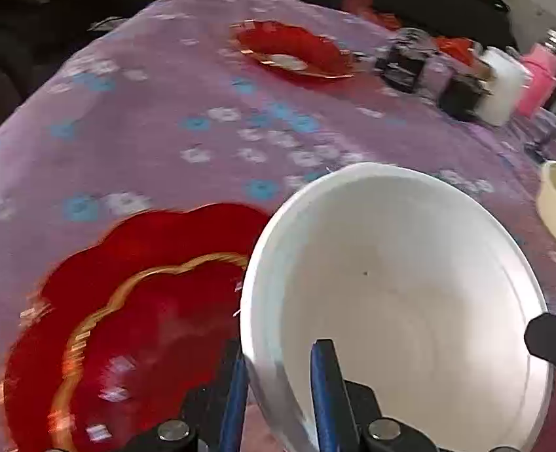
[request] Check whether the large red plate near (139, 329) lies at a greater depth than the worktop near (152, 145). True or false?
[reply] false
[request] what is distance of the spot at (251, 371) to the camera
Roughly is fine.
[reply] 0.11 m.
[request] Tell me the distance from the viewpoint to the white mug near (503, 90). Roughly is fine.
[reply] The depth is 0.52 m.
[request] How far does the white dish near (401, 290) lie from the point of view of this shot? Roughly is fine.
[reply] Maybe 0.17 m.
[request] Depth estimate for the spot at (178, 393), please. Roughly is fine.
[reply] It's about 0.18 m away.
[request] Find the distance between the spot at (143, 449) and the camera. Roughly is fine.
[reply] The spot at (143, 449) sits about 0.07 m away.
